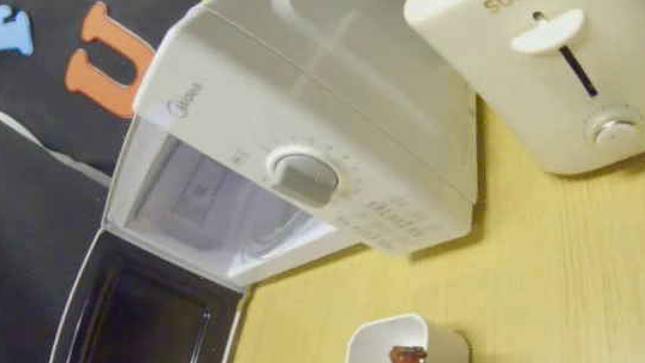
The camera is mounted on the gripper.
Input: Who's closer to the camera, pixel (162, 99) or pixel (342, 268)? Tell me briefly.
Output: pixel (162, 99)
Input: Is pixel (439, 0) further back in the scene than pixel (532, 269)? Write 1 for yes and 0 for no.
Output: 0
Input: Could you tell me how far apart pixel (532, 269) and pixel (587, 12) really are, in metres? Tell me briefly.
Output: Roughly 0.175 m in a straight line.
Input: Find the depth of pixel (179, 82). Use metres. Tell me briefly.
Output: 0.194 m.
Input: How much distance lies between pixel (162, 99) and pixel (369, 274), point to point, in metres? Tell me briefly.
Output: Estimated: 0.248 m.
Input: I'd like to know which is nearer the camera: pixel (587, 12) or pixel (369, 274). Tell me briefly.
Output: Should be pixel (587, 12).
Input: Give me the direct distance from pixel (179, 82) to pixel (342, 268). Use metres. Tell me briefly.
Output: Approximately 0.272 m.
